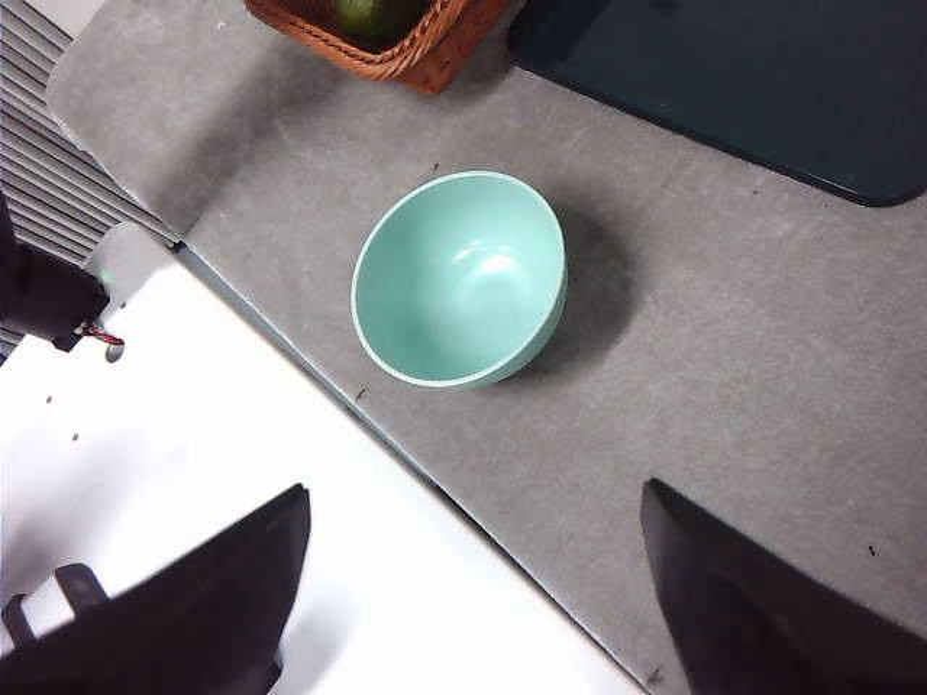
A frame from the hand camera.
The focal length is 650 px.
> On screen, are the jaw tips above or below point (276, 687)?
above
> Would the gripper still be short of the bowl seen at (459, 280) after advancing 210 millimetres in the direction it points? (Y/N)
Y
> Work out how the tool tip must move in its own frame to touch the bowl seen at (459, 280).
left: 9 millimetres / down: 33 millimetres / forward: 274 millimetres
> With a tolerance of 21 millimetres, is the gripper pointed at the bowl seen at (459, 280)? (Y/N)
N
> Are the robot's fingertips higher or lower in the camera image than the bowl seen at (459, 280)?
lower
